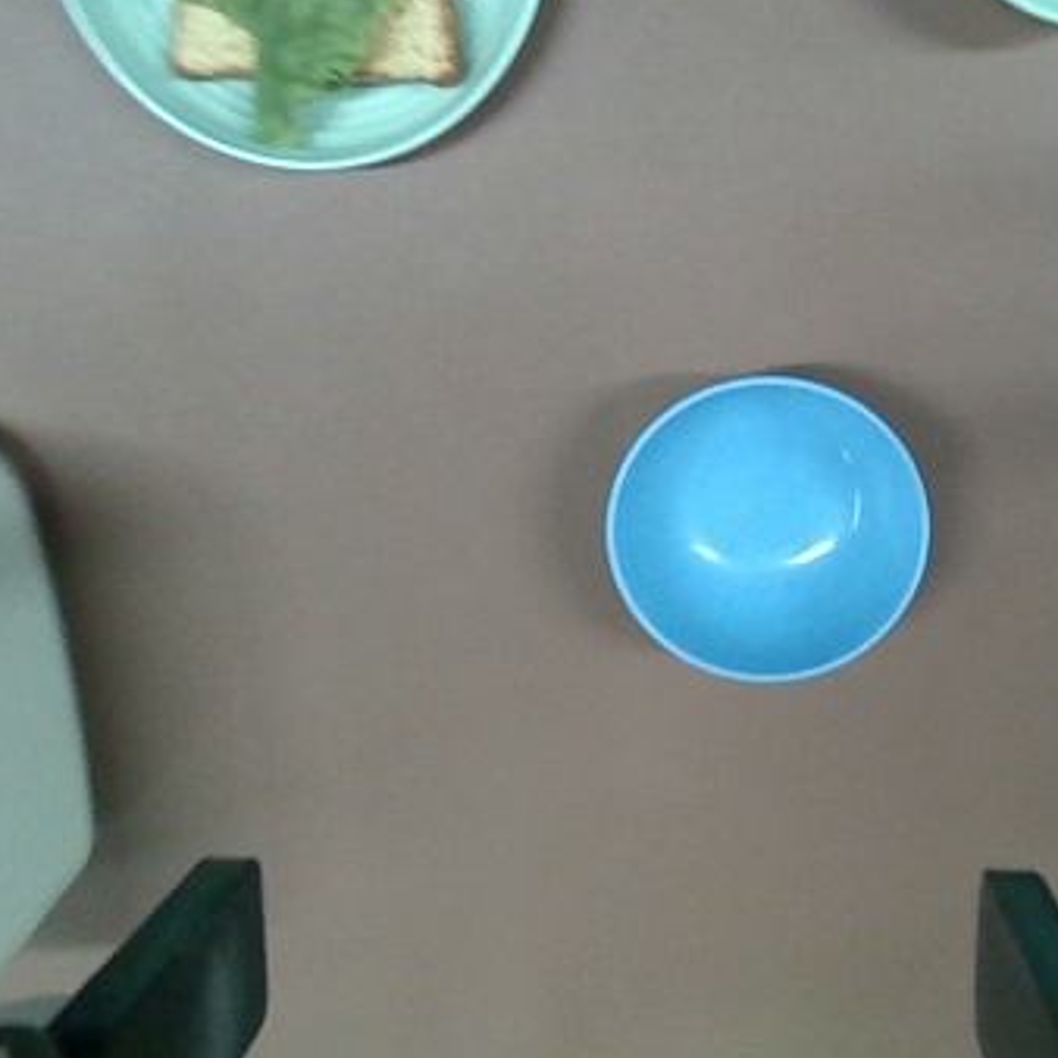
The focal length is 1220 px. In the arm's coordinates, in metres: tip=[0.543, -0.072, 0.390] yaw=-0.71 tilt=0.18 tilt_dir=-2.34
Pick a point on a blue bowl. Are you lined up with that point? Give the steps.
Blue bowl: at (768, 518)
Where the gripper would land: (684, 384)
Error right in the picture ≈ 0.037 m
Error up in the picture ≈ -0.062 m
Picture right, in the arm's axes = (cos(yaw), sin(yaw)) = (cos(-0.71), sin(-0.71)) = (0.758, -0.652)
Picture up, in the arm's axes = (-sin(yaw), cos(yaw)) = (0.652, 0.758)
Move = error right * picture right + error up * picture up = 0.037 * (0.758, -0.652) + (-0.062) * (0.652, 0.758) = (-0.012, -0.071) m
New position = tip + move = (0.543, -0.072) + (-0.012, -0.071) = (0.531, -0.143) m
Distance to move = sqrt((-0.012)^2 + (-0.071)^2) = 0.072 m
Lined up (within 0.02 m)? 0.072 >= 0.02, so no
